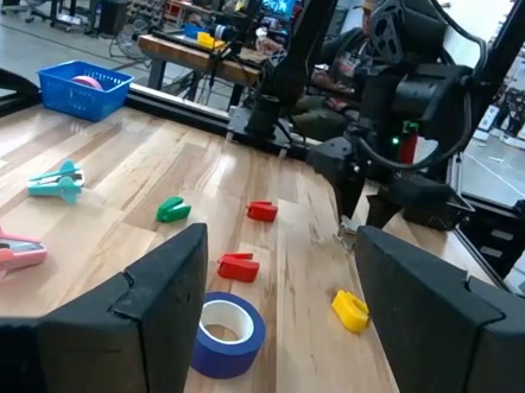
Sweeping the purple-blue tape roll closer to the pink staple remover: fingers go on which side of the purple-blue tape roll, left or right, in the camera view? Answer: right
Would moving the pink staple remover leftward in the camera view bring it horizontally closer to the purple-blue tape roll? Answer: no
